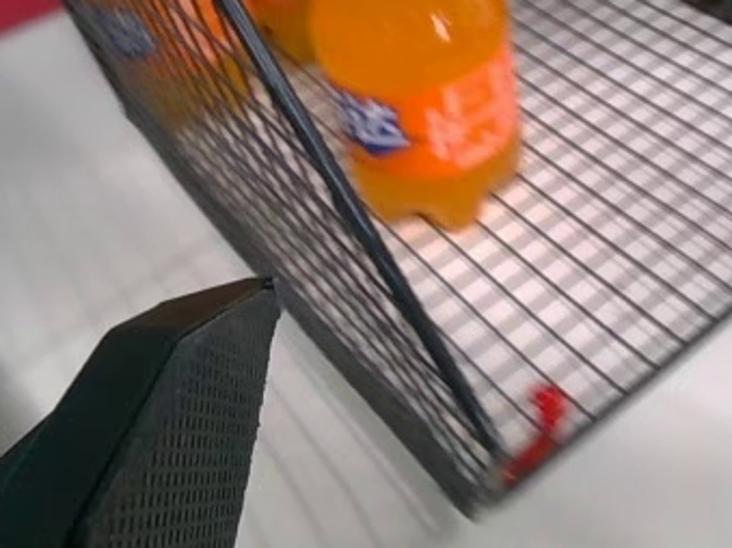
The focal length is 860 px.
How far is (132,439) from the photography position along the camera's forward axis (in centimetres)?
7.1

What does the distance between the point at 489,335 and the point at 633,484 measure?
0.07 m

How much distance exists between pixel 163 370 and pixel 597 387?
0.613ft

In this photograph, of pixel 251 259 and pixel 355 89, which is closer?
pixel 355 89

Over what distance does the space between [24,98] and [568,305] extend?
27.7 centimetres

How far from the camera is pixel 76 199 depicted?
35.4cm

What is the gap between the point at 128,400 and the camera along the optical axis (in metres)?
0.07

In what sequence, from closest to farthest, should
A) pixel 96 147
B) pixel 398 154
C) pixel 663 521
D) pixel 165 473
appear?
pixel 165 473
pixel 663 521
pixel 398 154
pixel 96 147

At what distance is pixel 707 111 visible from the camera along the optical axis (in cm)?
30.3

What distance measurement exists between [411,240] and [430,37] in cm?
8.2

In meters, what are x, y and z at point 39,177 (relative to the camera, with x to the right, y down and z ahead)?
(-0.132, -0.040, 0.368)

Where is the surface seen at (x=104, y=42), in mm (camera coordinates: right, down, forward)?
(-100, -90, 340)

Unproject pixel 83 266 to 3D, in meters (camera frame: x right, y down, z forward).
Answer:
(-0.102, -0.003, 0.329)

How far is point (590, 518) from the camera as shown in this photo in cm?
21.7

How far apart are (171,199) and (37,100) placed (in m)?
0.11

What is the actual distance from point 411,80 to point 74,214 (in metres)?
0.17

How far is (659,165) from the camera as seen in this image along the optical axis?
0.29 m

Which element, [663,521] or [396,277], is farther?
[663,521]

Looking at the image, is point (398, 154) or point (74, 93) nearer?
point (398, 154)

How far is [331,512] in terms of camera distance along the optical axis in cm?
24.0

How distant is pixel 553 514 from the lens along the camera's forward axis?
22.1 centimetres

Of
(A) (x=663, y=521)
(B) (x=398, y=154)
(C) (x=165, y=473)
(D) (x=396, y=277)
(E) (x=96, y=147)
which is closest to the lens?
(C) (x=165, y=473)

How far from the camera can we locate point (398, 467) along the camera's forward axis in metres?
0.24
